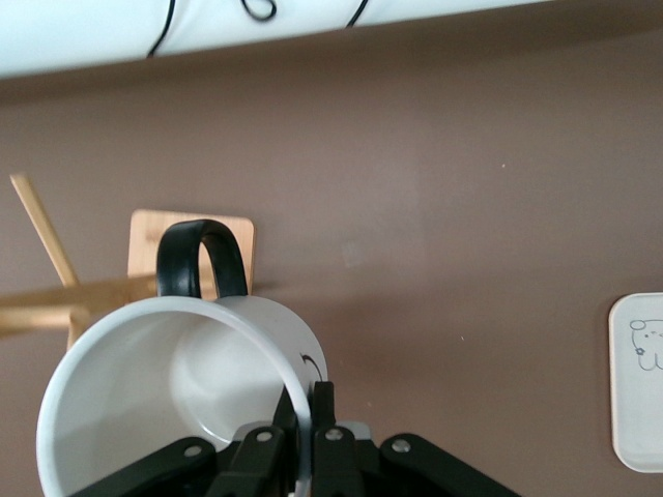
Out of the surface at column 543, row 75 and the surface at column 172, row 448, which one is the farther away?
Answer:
The surface at column 543, row 75.
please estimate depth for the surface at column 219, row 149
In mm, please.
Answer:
516 millimetres.
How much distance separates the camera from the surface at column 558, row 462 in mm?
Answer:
500 millimetres.
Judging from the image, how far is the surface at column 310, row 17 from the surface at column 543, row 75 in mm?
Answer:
300 millimetres.
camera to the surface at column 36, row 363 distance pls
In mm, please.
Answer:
534 millimetres.
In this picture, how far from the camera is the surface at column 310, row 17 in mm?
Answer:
504 millimetres.
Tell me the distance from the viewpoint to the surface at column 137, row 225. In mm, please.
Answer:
513 millimetres.
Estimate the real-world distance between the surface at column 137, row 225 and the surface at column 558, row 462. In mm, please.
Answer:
613 millimetres.
